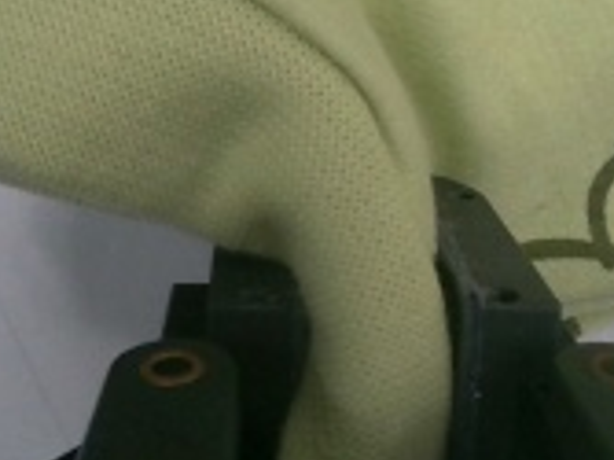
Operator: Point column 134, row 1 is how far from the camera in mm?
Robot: ~69 mm
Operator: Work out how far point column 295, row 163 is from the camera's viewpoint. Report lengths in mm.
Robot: ~77 mm
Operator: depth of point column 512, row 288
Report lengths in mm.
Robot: ~79 mm
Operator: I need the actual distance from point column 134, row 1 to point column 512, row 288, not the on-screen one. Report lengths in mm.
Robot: ~45 mm
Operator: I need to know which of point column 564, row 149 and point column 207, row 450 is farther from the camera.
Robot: Point column 564, row 149
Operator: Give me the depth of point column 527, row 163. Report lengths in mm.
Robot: ~93 mm
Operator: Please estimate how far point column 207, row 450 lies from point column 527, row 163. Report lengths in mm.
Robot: ~51 mm
